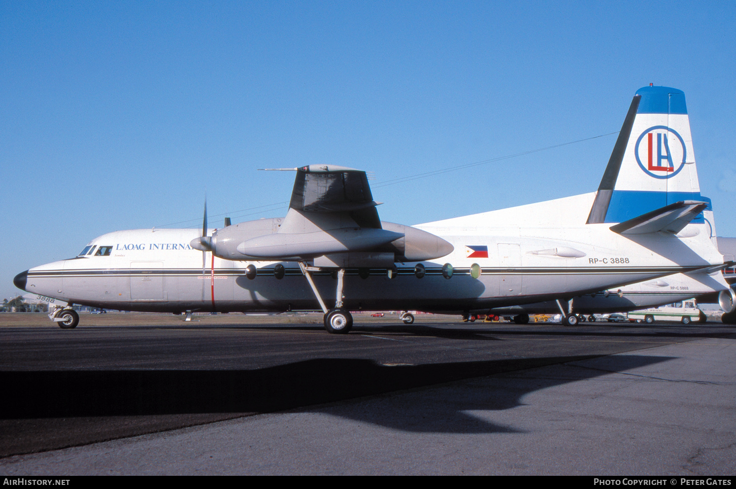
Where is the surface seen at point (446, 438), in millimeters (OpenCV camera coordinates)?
(625, 1537, 3818)

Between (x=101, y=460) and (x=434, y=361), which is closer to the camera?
(x=101, y=460)

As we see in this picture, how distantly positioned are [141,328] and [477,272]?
13.7m

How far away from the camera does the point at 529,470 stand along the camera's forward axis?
10.3 feet

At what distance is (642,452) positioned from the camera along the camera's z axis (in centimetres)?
358

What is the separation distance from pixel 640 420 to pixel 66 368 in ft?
24.2

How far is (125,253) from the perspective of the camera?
59.6 ft

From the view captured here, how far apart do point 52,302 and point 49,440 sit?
62.6ft

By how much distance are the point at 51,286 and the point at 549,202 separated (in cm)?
1946

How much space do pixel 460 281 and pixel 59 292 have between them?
15.1 metres

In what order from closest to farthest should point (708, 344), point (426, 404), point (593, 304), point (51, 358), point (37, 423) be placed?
point (37, 423)
point (426, 404)
point (51, 358)
point (708, 344)
point (593, 304)

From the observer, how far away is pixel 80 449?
335 centimetres

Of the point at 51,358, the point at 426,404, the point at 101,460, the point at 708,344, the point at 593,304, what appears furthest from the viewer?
the point at 593,304

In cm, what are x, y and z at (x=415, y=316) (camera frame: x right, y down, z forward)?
(662, 1001, 6725)

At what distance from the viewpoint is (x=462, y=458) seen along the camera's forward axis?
10.9ft

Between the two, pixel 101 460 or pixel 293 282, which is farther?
pixel 293 282

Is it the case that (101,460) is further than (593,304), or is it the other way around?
(593,304)

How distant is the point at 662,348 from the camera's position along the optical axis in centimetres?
1210

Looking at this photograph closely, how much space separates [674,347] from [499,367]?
7.47 m

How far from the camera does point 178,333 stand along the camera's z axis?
15.7m

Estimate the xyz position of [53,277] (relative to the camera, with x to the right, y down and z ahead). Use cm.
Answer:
(-1183, 123, 1816)

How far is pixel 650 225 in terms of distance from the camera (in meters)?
16.5

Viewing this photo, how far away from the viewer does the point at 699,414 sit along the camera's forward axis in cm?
497
